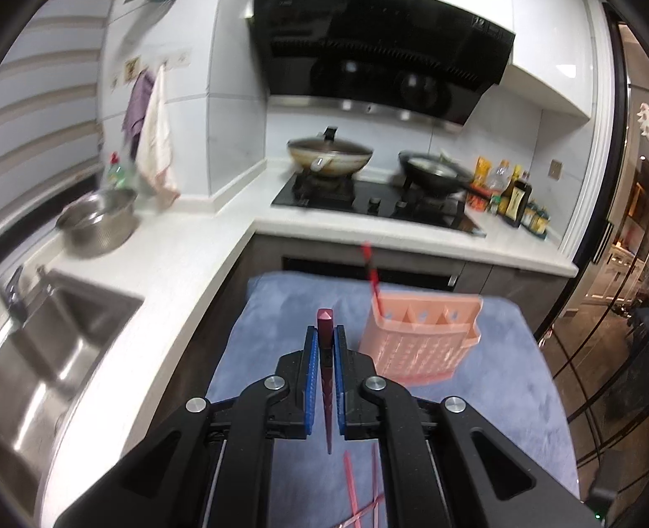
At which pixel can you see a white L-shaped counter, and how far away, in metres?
(178, 262), 0.502 metres

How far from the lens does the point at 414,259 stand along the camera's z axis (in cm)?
75.7

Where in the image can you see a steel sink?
(45, 350)

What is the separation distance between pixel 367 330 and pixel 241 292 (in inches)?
17.45

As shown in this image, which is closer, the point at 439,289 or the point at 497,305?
the point at 497,305

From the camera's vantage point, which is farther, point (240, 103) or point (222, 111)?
point (240, 103)

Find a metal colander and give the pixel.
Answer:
(99, 220)

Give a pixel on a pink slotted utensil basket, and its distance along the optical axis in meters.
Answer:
[421, 342], 0.320 meters

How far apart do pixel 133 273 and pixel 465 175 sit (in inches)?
42.99

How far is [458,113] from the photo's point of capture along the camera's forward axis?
0.873 m

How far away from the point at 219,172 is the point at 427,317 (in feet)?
2.293

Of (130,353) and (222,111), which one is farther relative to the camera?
(222,111)

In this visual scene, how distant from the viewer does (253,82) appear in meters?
0.786

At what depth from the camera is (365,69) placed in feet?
2.570

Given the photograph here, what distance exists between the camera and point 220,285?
54.0 cm

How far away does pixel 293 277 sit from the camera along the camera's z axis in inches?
23.35

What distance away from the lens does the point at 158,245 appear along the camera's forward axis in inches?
21.52

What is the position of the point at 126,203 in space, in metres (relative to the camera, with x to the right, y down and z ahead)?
(-0.504, -0.154, 0.500)

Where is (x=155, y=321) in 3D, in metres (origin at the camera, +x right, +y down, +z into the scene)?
(-0.286, 0.096, 0.361)

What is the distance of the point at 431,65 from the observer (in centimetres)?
67.5

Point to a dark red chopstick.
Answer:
(325, 363)

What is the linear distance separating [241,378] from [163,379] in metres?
0.127
